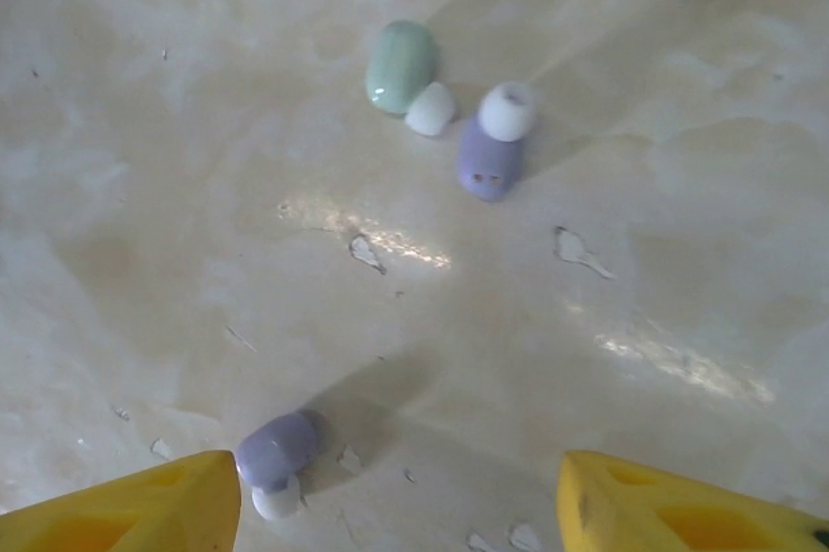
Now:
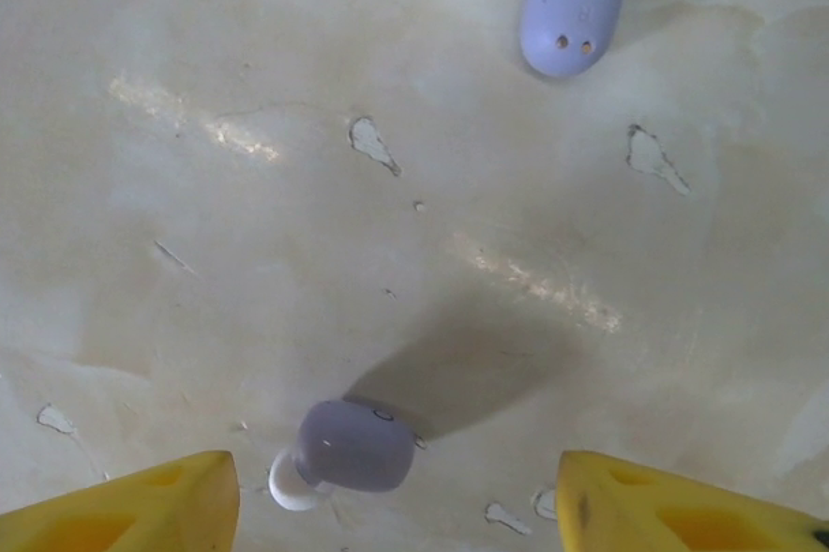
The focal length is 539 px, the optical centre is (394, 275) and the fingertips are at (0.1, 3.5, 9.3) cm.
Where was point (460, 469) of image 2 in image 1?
[444, 502]
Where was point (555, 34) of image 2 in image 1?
[471, 174]
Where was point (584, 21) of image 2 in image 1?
[490, 163]
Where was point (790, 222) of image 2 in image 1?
[705, 294]
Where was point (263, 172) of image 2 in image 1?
[294, 276]
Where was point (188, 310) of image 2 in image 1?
[246, 373]
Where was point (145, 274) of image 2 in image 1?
[219, 348]
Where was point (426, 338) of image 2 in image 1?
[410, 393]
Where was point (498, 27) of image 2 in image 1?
[446, 168]
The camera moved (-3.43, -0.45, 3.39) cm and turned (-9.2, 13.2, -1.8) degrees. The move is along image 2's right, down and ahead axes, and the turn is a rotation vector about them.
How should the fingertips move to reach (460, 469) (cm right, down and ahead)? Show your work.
In image 1: (444, 502)
Lens distortion: small
With the camera's turn undone = (444, 502) rotated by (9.2, -13.2, 1.8) degrees = (314, 406)
Parallax in x = 314 - 460 = -146 px
Pixels from centre = 314 - 394 = -80 px
Depth = (focal length * move right - pixels from centre * move ahead) / parallax = (539 * (-3.43) - (-80) * 3.39) / (-146) = (-1848.77 - (-271.2)) / (-146) = -1577.57 / (-146) = 10.8 cm
Right of the camera = (x - centre x) * depth / focal length = (460 - 394) * 10.8 / 539 = 1.3 cm
Down from the camera = (y - centre y) * depth / focal length = (469 - 275) * 10.8 / 539 = 3.9 cm
From the fingertips = (right, down, depth) - fingertips = (1.3, 3.9, 10.8) - (0.1, 3.5, 9.3) = (1.2, 0.4, 1.5) cm
Would the fingertips close on that exact spot? maybe
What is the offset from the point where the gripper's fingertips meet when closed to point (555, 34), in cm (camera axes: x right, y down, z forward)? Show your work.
In image 1: (471, 174)
Lens distortion: small
With the camera's turn undone = (471, 174) rotated by (9.2, -13.2, 1.8) degrees = (351, 82)
Parallax in x = 351 - 555 = -204 px
Pixels from centre = 351 - 394 = -43 px
Depth = (focal length * move right - pixels from centre * move ahead) / parallax = (539 * (-3.43) - (-43) * 3.39) / (-204) = (-1848.77 - (-145.77)) / (-204) = -1703 / (-204) = 8.3 cm
Right of the camera = (x - centre x) * depth / focal length = (555 - 394) * 8.3 / 539 = 2.5 cm
Down from the camera = (y - centre y) * depth / focal length = (34 - 275) * 8.3 / 539 = -3.7 cm
From the fingertips = (right, down, depth) - fingertips = (2.5, -3.7, 8.3) - (0.1, 3.5, 9.3) = (2.4, -7.2, -1.0) cm
Would the fingertips close on that exact spot? no
